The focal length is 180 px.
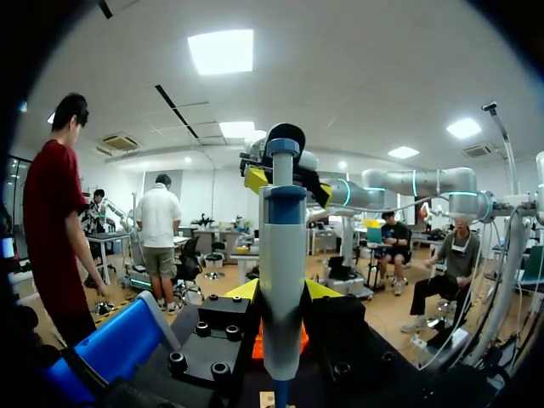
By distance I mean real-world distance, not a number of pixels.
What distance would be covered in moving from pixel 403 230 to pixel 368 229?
2.021 feet

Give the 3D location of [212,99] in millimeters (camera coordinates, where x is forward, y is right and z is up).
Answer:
(1937, -908, 1502)

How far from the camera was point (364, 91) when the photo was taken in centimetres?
168.1

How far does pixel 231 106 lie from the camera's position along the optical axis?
2.180 m

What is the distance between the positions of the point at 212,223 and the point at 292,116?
129.72 inches

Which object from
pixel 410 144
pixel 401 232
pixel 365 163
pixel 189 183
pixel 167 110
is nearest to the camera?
pixel 167 110

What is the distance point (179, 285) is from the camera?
89.46 inches

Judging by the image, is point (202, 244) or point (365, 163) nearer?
point (202, 244)

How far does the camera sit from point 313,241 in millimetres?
4979

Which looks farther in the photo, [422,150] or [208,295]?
[422,150]

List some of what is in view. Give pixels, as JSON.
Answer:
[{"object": "grey-and-blue pipette", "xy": [282, 280]}]

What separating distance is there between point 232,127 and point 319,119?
1451 mm

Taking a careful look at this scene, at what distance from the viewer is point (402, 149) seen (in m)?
3.224

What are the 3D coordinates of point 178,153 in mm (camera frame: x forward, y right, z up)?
(3580, -2368, 1385)

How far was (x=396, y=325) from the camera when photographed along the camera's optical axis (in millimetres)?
1350

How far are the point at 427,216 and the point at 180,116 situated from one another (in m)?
4.842

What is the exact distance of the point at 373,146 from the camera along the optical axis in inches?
135.53

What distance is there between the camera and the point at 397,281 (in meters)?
2.165
